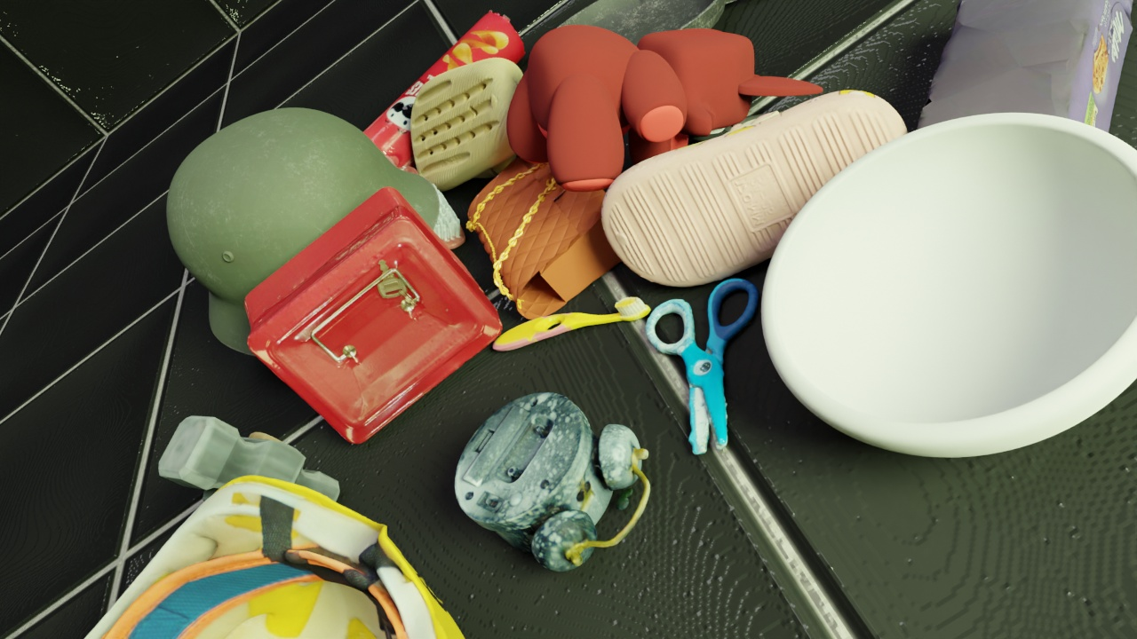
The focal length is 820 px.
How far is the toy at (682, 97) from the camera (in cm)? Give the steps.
Edge pixels: (509, 145), (748, 38)
Physical size across the line of sight: about 19.7 cm
Size in pixels = sqrt((748 - 509)^2 + (145 - 38)^2) = 262 px
Distance = focal length * physical size / size in pixels = 820 * 19.7 / 262 = 61.7 cm
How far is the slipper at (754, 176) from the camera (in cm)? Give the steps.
Edge pixels: (607, 242), (907, 130)
Physical size across the line of sight: about 21.1 cm
Size in pixels = sqrt((907 - 607)^2 + (242 - 130)^2) = 320 px
Distance = focal length * physical size / size in pixels = 820 * 21.1 / 320 = 54.1 cm
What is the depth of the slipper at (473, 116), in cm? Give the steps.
Edge pixels: (465, 65), (465, 182)
Physical size across the line of sight: about 11.5 cm
Size in pixels = 182 - 65 = 117 px
Distance = focal length * physical size / size in pixels = 820 * 11.5 / 117 = 80.6 cm
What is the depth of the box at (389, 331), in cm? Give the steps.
Edge pixels: (282, 381), (451, 250)
Physical size across the line of sight: about 17.0 cm
Size in pixels = sqrt((451 - 282)^2 + (381 - 250)^2) = 214 px
Distance = focal length * physical size / size in pixels = 820 * 17.0 / 214 = 65.1 cm
